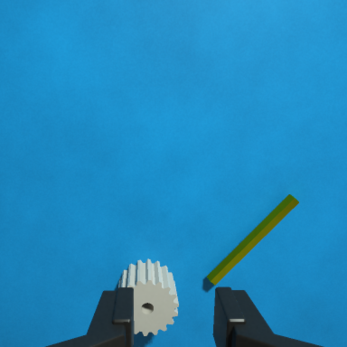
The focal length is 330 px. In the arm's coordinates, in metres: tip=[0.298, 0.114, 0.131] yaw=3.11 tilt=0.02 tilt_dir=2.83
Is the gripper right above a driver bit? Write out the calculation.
Driver bit: pixel (253, 238)
Spot straight below the gripper: (163, 243)
Gap right in the picture ≈ 0.048 m
Gap up in the picture ≈ 0.005 m
Picture right, in the arm's axes = (cos(yaw), sin(yaw)) = (cos(3.11), sin(3.11)) = (-1.000, 0.032)
Picture up, in the arm's axes = (-sin(yaw), cos(yaw)) = (-0.032, -1.000)
Move = gap right × picture right + gap up × picture up = 0.048 × (-1.000, 0.032) + 0.005 × (-0.032, -1.000) = (-0.048, -0.003) m
Goal = tip + move = (0.298, 0.114) + (-0.048, -0.003) = (0.250, 0.111) m
Length of the move = √((-0.048)² + (-0.003)²) = 0.048 m
Lined up (within 0.02 m)? 0.048 ≥ 0.02, so no
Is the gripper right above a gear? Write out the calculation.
Gear: pixel (153, 292)
Spot straight below the gripper: (163, 243)
Gap right in the picture ≈ -0.005 m
Gap up in the picture ≈ -0.016 m
Picture right, in the arm's axes = (cos(yaw), sin(yaw)) = (cos(3.11), sin(3.11)) = (-1.000, 0.032)
Picture up, in the arm's axes = (-sin(yaw), cos(yaw)) = (-0.032, -1.000)
Move = gap right × picture right + gap up × picture up = -0.005 × (-1.000, 0.032) + (-0.016) × (-0.032, -1.000) = (0.006, 0.016) m
Goal = tip + move = (0.298, 0.114) + (0.006, 0.016) = (0.304, 0.130) m
Length of the move = √(0.006² + 0.016²) = 0.017 m
Lined up (within 0.02 m)? 0.017 < 0.02, so yes
